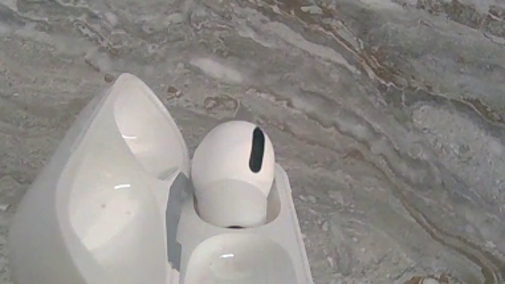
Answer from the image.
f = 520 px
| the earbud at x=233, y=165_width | 1.3 cm |
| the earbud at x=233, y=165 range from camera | 8.0 cm |
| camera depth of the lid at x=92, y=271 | 5.9 cm |
